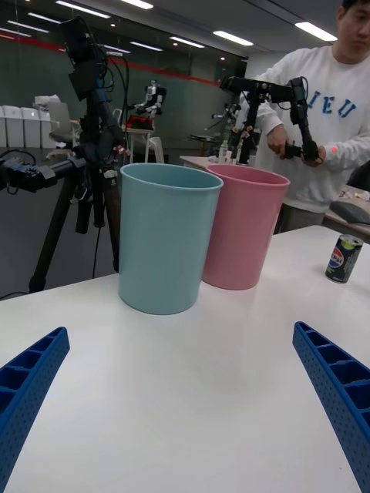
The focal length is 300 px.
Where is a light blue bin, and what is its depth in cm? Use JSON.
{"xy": [166, 225], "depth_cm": 40.2}
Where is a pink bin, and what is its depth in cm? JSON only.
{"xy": [247, 212], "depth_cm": 50.3}
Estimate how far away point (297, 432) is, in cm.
34.1
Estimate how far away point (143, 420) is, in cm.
32.0
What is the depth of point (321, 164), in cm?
102.7
